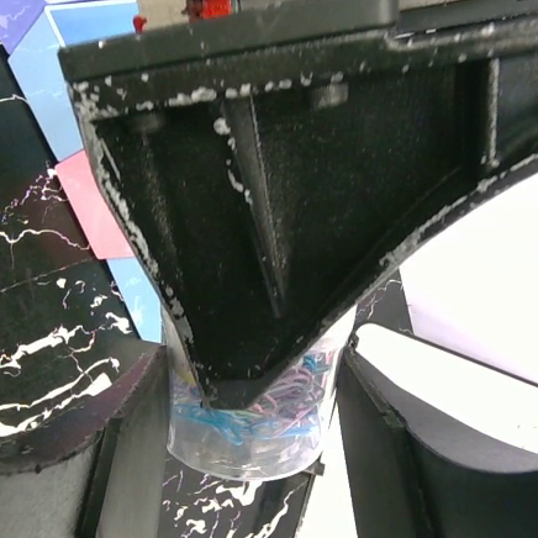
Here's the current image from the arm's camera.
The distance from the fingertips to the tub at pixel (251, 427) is 1.0 inches.
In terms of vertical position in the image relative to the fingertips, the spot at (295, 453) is further down.
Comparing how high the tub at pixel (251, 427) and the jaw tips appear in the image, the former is lower.
